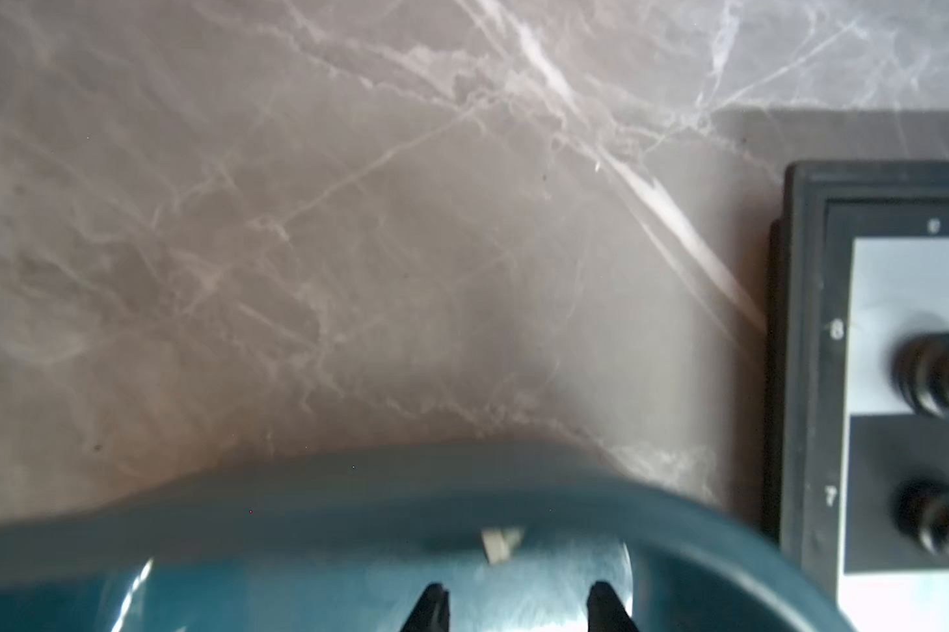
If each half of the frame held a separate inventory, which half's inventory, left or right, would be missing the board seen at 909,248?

left

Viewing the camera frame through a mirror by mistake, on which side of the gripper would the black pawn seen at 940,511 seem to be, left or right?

left

